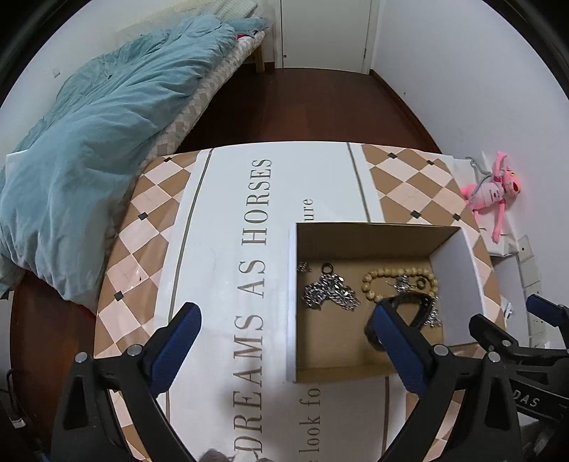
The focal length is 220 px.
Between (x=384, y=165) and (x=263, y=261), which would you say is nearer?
(x=263, y=261)

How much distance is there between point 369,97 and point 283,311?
1.75m

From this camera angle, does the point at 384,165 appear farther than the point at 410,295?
Yes

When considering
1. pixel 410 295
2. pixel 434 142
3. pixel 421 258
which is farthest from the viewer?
pixel 434 142

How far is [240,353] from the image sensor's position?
0.618ft

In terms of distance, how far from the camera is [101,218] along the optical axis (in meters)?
0.22

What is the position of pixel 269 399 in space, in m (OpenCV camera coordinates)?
(-0.016, 0.148, 0.166)

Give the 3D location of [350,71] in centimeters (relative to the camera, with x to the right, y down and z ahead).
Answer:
(64.0, -170.1, 163.1)

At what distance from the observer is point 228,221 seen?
0.26m

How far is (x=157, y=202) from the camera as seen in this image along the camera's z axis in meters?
0.28

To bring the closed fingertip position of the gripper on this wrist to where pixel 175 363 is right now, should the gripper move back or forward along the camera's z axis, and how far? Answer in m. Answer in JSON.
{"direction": "back", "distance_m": 0.054}

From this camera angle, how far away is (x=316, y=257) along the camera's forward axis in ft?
0.74

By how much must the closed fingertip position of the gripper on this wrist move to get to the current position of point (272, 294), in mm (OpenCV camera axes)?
(-13, 18, 87)

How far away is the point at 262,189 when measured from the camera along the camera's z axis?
282 millimetres

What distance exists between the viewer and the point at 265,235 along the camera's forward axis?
9.82 inches

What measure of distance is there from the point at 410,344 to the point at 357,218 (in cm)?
20.3

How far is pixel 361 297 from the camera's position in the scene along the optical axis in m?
0.21

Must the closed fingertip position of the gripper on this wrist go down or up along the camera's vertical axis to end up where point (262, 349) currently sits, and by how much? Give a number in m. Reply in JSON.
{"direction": "down", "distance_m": 0.069}

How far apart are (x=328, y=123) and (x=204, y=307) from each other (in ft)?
3.98

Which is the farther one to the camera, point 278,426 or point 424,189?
point 424,189

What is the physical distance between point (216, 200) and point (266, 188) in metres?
0.07

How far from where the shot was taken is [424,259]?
227 millimetres

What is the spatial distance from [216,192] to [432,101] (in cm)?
133.3

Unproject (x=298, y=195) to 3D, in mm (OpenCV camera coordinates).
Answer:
(15, -59, 276)

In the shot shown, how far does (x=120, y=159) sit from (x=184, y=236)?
19.0 centimetres

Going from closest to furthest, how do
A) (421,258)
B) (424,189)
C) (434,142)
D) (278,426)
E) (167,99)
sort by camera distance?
1. (278,426)
2. (421,258)
3. (424,189)
4. (167,99)
5. (434,142)

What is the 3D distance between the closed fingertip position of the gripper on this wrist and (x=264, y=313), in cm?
8.8
